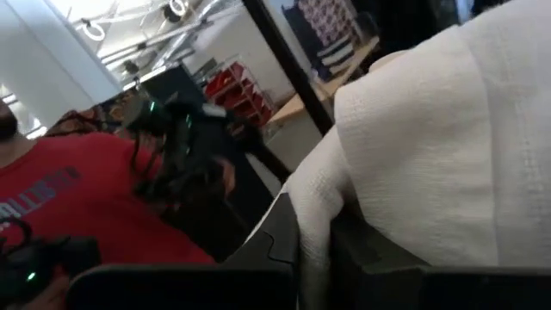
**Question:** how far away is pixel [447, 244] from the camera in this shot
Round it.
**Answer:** Pixel [447, 244] has a depth from the camera of 8 cm.

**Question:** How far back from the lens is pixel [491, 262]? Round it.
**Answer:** The distance from the camera to pixel [491, 262] is 7 cm.

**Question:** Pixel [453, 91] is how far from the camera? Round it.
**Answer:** Measured from the camera, pixel [453, 91] is 7 cm away.

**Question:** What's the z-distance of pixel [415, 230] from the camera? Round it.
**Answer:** Pixel [415, 230] is at a depth of 8 cm.

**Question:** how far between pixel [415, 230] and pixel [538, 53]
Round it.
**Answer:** Between pixel [415, 230] and pixel [538, 53], the distance is 6 cm.

